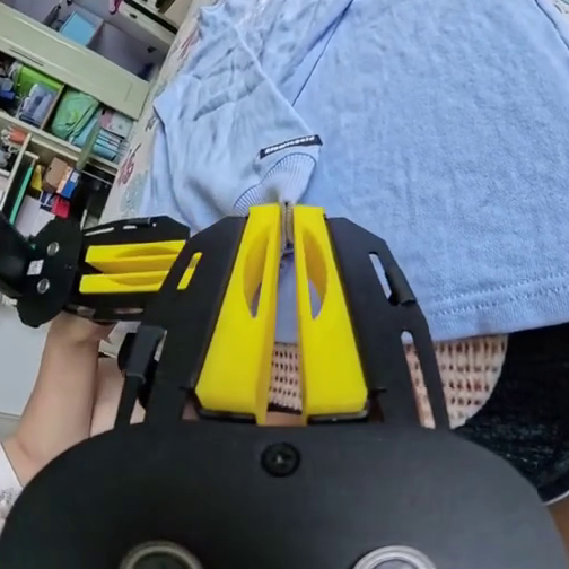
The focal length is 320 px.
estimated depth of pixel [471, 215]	23 centimetres.
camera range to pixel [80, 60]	292 centimetres.
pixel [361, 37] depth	35 centimetres.
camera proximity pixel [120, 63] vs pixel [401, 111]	Pixel [401, 111].
